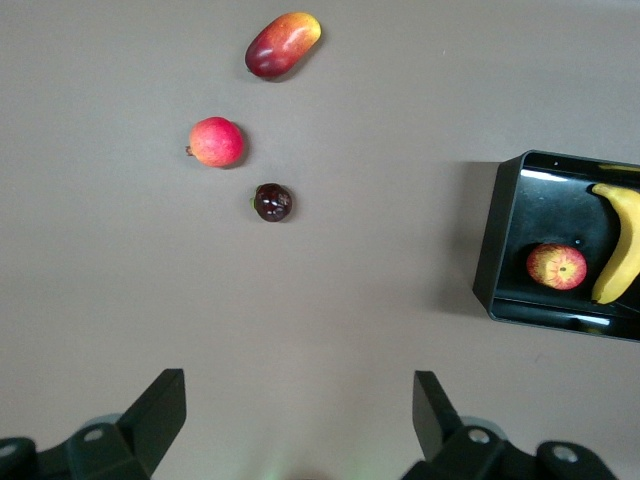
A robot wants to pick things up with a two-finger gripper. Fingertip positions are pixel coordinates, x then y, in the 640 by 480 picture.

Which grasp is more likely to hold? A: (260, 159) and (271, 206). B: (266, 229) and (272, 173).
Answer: B

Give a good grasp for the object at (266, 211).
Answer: [[268, 177], [280, 226]]

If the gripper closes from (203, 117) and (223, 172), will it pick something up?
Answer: Yes

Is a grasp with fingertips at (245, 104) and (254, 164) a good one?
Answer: No

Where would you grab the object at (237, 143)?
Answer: [[210, 171], [226, 114]]

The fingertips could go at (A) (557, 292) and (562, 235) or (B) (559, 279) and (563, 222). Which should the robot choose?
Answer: A

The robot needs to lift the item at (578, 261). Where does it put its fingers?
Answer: [[540, 290], [565, 238]]

